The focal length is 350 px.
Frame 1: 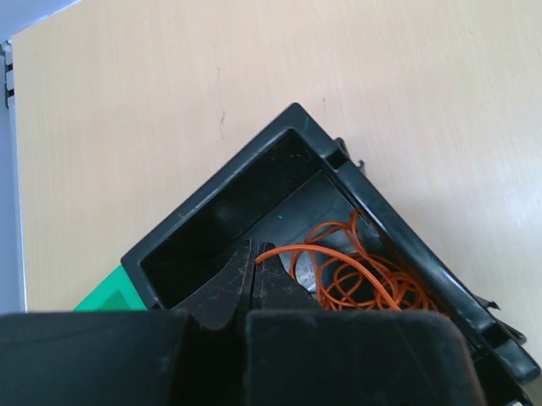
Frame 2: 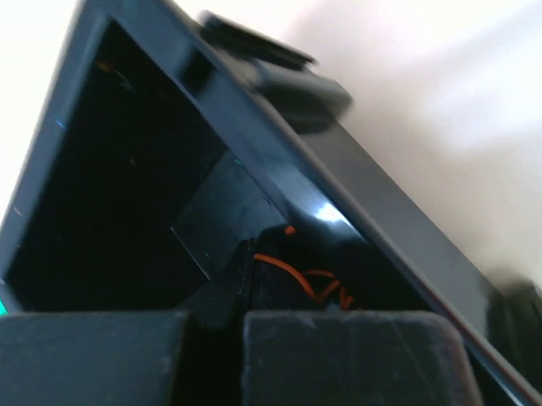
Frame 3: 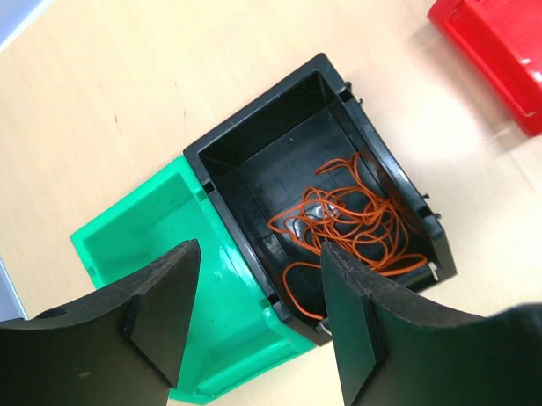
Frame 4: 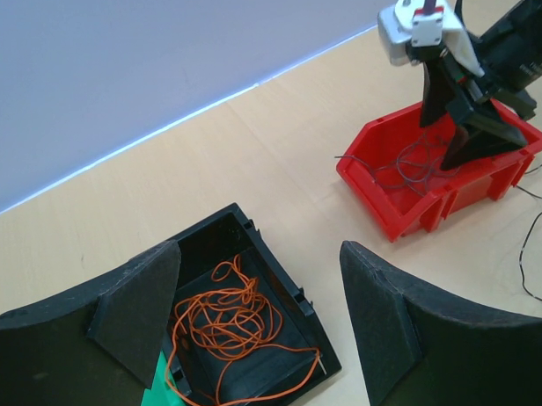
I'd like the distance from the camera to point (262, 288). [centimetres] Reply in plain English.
Point (262, 288) lies at roughly 36.3 cm from the camera.
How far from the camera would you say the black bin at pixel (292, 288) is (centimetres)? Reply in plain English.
The camera is separated from the black bin at pixel (292, 288) by 28.6 cm.
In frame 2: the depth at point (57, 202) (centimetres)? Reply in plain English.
Point (57, 202) appears at a camera distance of 13.8 cm.
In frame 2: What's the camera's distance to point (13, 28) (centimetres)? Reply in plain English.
The camera's distance to point (13, 28) comes out to 22.2 cm.
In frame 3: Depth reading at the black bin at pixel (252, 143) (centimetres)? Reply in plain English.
The scene depth at the black bin at pixel (252, 143) is 28.8 cm.
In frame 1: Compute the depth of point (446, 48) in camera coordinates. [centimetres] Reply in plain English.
The z-distance from the camera to point (446, 48) is 21.0 cm.
